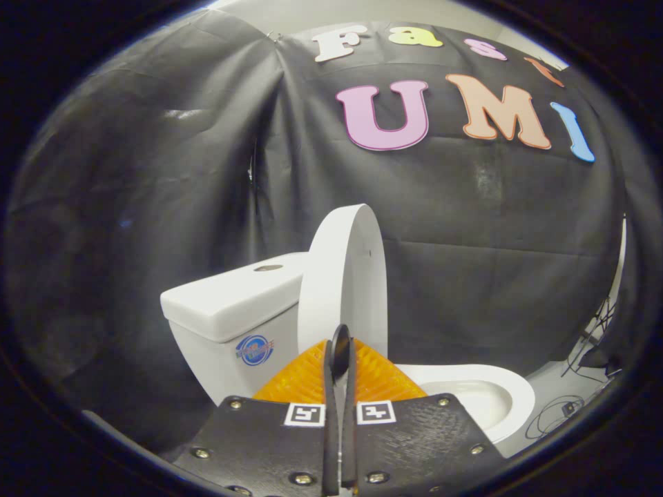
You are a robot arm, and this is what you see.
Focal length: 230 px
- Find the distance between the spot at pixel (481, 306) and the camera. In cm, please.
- 60.1 centimeters
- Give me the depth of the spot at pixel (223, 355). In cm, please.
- 17.5 centimeters
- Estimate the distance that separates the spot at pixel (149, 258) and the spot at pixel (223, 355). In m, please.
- 0.408 meters
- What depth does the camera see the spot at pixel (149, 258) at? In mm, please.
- 404 millimeters
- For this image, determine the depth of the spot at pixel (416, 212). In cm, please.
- 66.7 centimeters
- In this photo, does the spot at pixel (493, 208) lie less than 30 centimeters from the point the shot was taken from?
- No
